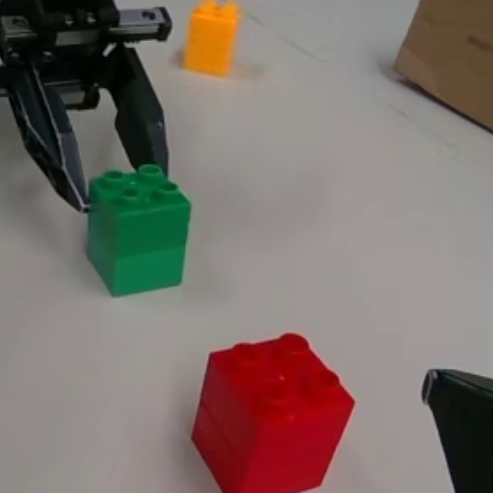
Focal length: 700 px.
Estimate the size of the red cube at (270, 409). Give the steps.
Real span ~ 4.5 cm
Opposite edges: (250, 345), (296, 491)
Span in pixels = sqrt((296 - 250)**2 + (491 - 345)**2) = 153 px
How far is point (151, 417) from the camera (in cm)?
22.4
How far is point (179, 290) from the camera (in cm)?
27.7
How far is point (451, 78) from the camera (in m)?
0.46
